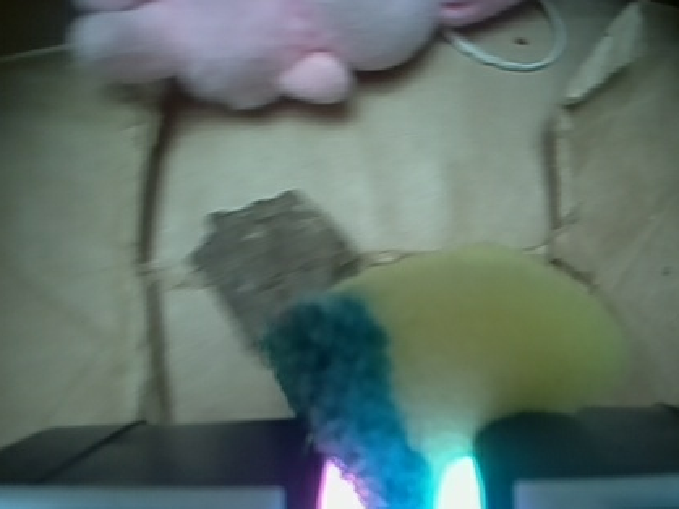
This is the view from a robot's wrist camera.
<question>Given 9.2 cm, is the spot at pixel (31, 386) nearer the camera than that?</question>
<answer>no</answer>
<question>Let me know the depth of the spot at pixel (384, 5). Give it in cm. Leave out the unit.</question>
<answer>11.5</answer>
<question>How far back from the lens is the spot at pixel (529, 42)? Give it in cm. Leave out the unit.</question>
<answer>13.9</answer>
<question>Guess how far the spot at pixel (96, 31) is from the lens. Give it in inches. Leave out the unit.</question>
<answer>4.2</answer>
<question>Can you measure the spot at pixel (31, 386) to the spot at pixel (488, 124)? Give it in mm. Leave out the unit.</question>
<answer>134</answer>
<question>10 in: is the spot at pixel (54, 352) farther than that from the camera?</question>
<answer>no</answer>
